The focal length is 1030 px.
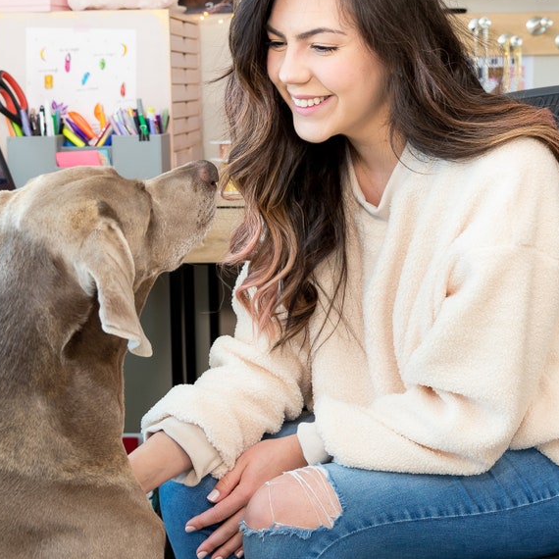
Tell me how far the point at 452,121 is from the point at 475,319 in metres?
0.28

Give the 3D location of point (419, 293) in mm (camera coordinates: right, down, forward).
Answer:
(170, 17, 1253)

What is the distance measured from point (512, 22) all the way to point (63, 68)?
3.35 feet

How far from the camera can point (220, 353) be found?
57.4 inches

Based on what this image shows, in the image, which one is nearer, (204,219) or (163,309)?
(204,219)

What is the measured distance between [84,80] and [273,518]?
125 centimetres

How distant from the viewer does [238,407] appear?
53.0 inches

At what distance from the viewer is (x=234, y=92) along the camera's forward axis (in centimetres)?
148

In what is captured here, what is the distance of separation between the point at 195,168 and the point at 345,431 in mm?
381

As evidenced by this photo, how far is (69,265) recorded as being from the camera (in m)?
1.06

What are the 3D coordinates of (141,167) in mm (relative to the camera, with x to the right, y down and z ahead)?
(-271, -221, 2009)

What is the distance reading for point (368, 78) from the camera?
1313mm

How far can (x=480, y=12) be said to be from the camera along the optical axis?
236cm

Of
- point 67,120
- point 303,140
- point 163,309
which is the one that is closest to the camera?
point 303,140

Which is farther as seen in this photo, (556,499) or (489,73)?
(489,73)

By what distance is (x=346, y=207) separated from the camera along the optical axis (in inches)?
57.5

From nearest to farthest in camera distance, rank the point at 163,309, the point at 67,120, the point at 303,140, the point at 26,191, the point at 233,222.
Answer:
the point at 26,191 < the point at 303,140 < the point at 233,222 < the point at 67,120 < the point at 163,309

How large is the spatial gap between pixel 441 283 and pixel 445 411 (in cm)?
15

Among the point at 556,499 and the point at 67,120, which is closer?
the point at 556,499

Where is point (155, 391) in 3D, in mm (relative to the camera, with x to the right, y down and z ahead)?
(-322, 292, 2671)

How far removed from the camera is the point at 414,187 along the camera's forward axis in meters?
1.32

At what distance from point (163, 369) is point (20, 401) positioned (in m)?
1.59

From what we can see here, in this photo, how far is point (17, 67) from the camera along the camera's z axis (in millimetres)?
2135
